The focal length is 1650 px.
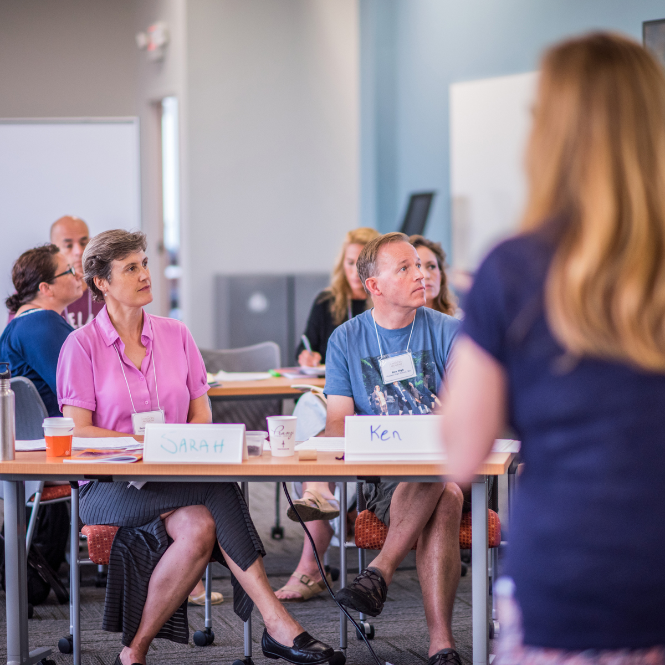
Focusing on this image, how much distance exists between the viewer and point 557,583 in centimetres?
192

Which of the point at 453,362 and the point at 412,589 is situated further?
the point at 412,589

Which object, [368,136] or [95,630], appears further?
[368,136]

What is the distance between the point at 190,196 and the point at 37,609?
7.04 metres

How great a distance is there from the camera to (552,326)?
1865 millimetres

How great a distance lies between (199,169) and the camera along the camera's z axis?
1280 centimetres

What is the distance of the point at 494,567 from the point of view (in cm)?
529

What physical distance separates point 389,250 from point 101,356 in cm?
102

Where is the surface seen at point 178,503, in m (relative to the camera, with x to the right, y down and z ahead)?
(-0.43, 0.48, 4.60)

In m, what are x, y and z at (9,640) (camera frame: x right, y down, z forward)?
(-0.87, 0.83, 4.42)

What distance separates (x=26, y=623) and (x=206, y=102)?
28.3 ft

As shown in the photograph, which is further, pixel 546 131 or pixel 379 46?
pixel 379 46

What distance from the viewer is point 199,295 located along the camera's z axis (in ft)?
42.4

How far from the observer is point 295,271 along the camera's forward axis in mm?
13539

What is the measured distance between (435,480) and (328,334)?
460 cm

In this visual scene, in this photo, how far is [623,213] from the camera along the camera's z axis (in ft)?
5.94

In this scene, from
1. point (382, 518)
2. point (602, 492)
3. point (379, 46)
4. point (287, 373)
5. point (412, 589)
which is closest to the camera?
point (602, 492)

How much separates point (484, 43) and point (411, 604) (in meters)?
6.09

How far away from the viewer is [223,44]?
12750mm

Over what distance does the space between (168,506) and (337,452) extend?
0.59 meters

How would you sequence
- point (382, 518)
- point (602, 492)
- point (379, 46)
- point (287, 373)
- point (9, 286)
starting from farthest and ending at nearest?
point (379, 46), point (9, 286), point (287, 373), point (382, 518), point (602, 492)

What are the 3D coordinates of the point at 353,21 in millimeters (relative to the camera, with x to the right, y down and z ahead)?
(175, -2544, 13500)

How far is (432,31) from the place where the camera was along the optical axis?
12.2m
